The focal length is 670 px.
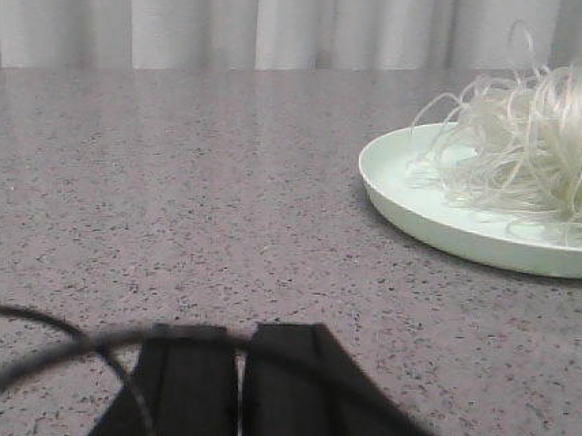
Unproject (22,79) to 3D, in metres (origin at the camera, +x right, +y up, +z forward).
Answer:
(-0.261, 0.135, 0.635)

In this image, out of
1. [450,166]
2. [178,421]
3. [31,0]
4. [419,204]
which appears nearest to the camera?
[178,421]

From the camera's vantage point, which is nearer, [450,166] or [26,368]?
[26,368]

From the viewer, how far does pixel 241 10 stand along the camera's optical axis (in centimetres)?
69.8

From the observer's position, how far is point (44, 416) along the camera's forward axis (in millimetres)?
218

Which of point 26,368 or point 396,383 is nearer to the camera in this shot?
point 26,368

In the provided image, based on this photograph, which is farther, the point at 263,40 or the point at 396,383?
the point at 263,40

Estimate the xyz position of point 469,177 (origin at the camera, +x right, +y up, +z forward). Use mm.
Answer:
(108, 25, 415)

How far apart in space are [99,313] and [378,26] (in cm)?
52.0

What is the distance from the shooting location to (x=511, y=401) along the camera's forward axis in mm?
236

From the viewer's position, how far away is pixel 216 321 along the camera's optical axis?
0.272m

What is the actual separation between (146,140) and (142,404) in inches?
16.00

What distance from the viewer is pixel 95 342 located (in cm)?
12.1

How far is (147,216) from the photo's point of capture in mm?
360

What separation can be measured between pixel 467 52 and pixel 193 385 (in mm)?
701

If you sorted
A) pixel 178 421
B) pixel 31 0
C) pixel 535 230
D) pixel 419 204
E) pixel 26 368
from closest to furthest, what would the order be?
1. pixel 178 421
2. pixel 26 368
3. pixel 535 230
4. pixel 419 204
5. pixel 31 0

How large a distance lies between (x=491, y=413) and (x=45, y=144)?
1.156 feet

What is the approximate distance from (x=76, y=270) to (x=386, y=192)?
181mm

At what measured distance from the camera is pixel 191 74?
666 millimetres

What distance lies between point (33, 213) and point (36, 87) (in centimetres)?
28.9

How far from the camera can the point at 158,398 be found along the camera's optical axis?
0.089m

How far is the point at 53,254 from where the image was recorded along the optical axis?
31.7 centimetres

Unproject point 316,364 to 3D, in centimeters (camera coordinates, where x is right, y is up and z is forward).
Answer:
(0.4, -2.2, 10.1)
